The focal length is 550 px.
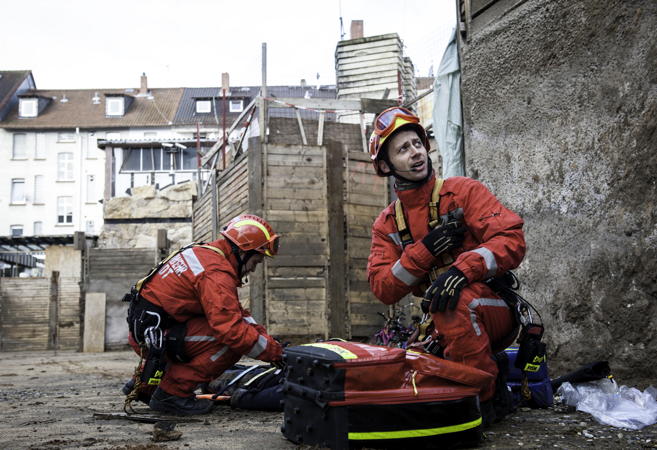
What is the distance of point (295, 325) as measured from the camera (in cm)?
1018

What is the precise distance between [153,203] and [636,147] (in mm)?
22717

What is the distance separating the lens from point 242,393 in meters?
4.34

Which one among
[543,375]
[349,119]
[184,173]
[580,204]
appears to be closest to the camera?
[543,375]

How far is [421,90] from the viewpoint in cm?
2103

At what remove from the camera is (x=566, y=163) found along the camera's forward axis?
4.72 metres

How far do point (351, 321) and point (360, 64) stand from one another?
41.6 ft

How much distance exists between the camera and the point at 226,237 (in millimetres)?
4580

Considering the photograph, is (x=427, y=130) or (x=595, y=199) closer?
(x=595, y=199)

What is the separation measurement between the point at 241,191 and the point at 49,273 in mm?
13917

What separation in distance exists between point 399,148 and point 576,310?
7.14ft

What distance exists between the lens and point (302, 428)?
110 inches

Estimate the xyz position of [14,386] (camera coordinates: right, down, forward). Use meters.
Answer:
(-3.91, 2.02, 6.74)

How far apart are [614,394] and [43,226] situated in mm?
37264

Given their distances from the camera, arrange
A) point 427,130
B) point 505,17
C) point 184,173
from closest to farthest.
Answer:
point 505,17
point 427,130
point 184,173

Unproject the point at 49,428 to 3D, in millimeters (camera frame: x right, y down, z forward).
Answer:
(-1838, 1345, 3566)

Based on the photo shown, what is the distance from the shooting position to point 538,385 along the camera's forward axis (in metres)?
3.79

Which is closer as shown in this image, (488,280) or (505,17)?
(488,280)

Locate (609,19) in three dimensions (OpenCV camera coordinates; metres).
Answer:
(2.17, -1.59, 4.37)

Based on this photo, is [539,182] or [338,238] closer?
[539,182]

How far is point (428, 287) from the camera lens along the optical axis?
10.9 feet

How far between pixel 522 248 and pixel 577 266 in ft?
5.47

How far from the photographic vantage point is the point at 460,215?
338 cm
